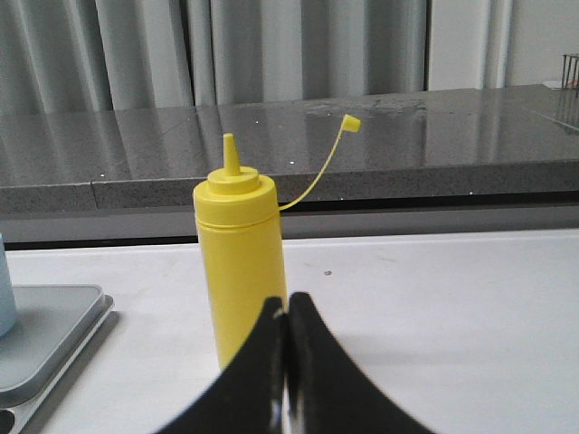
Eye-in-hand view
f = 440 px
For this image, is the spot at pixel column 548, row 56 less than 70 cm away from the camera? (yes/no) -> no
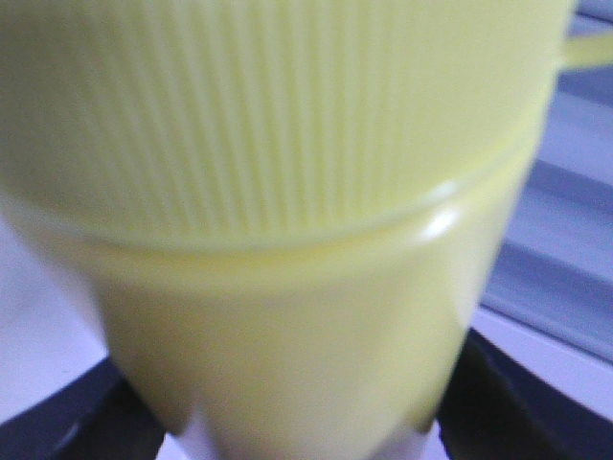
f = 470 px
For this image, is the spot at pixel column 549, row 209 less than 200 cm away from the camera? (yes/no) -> yes
